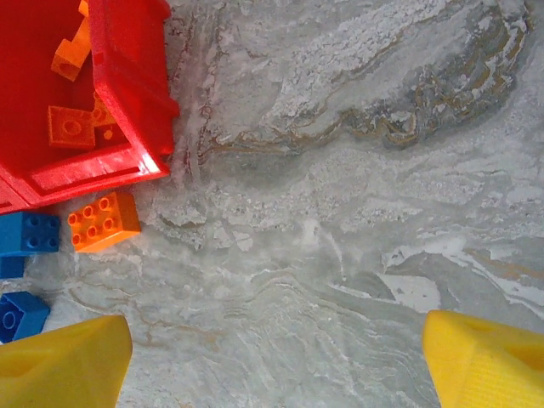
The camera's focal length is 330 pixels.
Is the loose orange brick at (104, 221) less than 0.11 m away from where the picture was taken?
Nope
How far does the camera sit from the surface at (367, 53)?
Roughly 0.216 m
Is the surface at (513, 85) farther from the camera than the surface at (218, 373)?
Nope
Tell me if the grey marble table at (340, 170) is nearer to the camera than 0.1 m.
Nope
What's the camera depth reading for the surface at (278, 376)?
Roughly 0.207 m
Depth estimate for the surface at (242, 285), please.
Roughly 0.223 m
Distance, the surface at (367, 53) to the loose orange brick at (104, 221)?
Roughly 0.217 m
